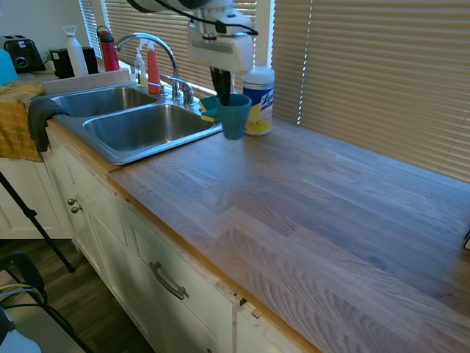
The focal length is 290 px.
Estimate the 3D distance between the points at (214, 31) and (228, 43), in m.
0.036
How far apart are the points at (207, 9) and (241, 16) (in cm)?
6.9
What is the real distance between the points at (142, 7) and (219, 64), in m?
0.183
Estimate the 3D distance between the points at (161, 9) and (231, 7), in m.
0.138
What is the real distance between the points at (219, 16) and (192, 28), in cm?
14.5
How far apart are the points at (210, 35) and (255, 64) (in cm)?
11.3
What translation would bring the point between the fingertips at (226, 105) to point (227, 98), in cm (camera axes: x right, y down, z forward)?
0.2, -1.2, -2.3
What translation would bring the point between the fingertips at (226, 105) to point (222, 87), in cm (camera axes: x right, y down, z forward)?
-0.8, -3.2, -4.1
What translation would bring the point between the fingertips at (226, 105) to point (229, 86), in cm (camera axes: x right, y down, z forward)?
0.8, -3.6, -4.0
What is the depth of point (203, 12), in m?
0.571
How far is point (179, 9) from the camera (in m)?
0.516
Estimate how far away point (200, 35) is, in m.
0.647
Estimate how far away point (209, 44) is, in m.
0.643
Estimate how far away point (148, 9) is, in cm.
56.3
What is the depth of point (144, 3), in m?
0.540
